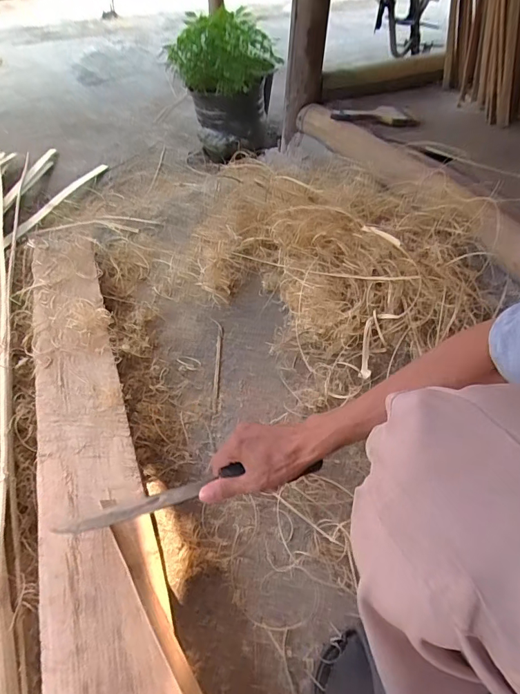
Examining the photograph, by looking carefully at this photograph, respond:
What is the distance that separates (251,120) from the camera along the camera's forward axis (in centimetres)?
130.6

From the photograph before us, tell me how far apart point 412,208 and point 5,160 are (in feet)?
3.93

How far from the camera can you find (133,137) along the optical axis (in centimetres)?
154.8

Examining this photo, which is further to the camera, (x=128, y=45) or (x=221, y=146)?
(x=128, y=45)

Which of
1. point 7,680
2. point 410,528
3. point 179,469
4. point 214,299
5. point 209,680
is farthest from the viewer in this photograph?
point 214,299

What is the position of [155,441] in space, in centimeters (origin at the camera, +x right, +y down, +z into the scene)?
(-16.5, 14.9, 66.6)

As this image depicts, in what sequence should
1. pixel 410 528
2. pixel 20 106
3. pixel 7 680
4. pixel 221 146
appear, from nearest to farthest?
pixel 410 528 → pixel 7 680 → pixel 221 146 → pixel 20 106

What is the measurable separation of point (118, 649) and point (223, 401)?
0.38 meters

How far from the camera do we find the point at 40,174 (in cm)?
134.1

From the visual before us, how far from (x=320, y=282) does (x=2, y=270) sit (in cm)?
66.7

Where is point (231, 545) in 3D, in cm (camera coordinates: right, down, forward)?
(-3.8, 26.8, 57.2)

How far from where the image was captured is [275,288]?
0.89 m

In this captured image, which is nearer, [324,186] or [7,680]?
[7,680]

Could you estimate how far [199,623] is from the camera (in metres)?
0.52

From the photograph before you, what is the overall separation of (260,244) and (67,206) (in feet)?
1.95

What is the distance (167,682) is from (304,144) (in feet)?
3.85

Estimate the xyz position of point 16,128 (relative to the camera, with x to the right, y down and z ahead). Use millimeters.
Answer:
(-900, -808, 1553)

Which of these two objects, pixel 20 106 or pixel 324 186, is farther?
pixel 20 106

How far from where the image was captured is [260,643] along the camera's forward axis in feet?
1.65

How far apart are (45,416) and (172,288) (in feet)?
1.28

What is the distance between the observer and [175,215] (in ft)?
3.63

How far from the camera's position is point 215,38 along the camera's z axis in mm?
1152

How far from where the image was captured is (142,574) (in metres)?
0.46
